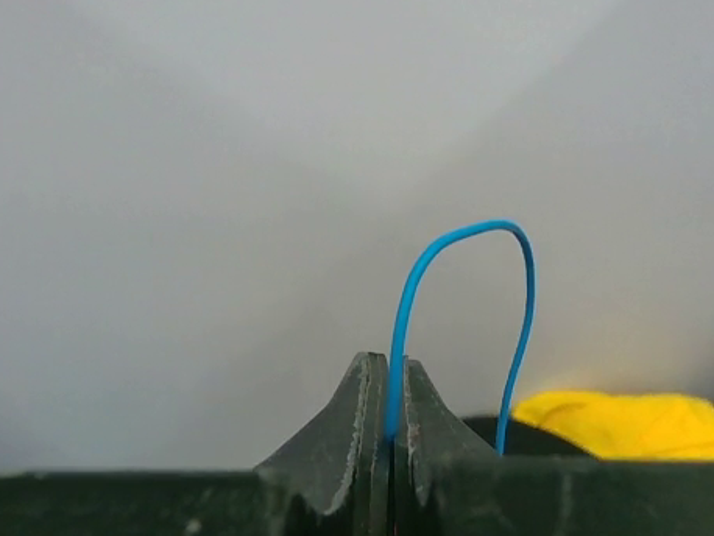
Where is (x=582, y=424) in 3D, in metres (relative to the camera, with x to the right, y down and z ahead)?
(0.300, 0.209, 0.787)

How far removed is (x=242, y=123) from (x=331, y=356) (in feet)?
0.974

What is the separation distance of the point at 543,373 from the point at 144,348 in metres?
0.507

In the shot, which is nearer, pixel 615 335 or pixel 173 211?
pixel 173 211

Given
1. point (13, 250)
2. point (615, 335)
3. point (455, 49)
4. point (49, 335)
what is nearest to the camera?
point (455, 49)

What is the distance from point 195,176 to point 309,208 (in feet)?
0.382

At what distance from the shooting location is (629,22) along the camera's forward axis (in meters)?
0.594

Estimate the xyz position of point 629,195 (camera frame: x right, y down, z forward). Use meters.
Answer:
(0.315, -0.084, 0.690)

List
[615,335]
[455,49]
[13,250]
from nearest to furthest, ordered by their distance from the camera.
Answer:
1. [455,49]
2. [13,250]
3. [615,335]

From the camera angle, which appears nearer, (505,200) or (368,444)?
(368,444)

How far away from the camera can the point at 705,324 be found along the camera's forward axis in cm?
80.7

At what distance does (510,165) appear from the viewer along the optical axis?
655 millimetres

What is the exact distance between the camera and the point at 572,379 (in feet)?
2.703

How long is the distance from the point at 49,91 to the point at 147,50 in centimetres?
9.4

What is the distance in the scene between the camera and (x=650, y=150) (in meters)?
0.665

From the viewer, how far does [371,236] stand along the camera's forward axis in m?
0.675

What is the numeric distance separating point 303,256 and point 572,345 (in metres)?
0.382

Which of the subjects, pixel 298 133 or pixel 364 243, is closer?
pixel 298 133

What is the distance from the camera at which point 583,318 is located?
77.3 cm

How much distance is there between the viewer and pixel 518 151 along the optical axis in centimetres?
64.7

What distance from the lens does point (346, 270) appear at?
692mm

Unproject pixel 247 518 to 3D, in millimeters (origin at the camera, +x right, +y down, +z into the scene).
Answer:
(-6, 13, 32)

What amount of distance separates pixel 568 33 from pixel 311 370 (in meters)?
0.471
